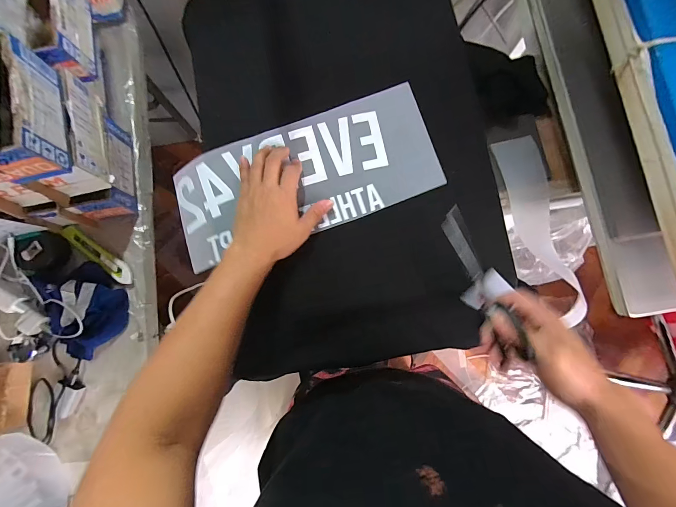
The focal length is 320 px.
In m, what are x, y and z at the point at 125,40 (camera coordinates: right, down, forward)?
(-0.425, -0.425, 0.639)

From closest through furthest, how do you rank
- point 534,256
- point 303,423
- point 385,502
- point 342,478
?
1. point 385,502
2. point 342,478
3. point 303,423
4. point 534,256

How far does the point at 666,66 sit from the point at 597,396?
354 mm

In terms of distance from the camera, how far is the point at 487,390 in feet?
4.18

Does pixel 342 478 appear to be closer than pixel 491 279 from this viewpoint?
Yes

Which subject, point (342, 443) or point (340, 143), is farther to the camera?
point (340, 143)

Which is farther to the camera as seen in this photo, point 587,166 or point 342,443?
point 587,166

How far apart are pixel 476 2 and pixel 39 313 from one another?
1.32 meters

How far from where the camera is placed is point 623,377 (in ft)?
4.03

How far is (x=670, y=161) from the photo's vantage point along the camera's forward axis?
34.9 centimetres

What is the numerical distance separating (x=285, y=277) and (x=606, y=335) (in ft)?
4.99

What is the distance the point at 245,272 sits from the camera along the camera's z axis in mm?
368

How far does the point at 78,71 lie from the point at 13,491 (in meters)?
0.68

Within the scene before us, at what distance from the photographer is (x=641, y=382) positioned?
3.981ft

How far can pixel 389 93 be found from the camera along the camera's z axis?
0.46 metres

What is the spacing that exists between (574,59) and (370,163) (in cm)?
36.1

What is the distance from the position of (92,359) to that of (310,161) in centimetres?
50.6

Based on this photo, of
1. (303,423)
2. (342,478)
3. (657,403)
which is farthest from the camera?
(657,403)

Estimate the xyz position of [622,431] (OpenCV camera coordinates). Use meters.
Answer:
(0.249, 0.156, 0.281)

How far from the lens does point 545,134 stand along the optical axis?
0.56 metres

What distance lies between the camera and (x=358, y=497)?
0.708 ft

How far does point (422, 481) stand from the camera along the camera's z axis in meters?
0.23

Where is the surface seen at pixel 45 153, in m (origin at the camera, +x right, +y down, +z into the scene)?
(-0.355, -0.122, 0.390)
